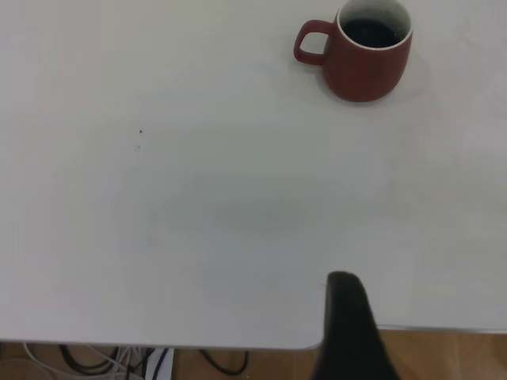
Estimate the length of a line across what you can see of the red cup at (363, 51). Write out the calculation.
Actual size ~ 13.8 cm
Opposite edges: (293, 51), (409, 51)
Size in the image = 409 - 293 = 116 px
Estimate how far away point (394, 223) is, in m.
0.50
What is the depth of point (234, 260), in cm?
48.8
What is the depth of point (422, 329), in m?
0.46
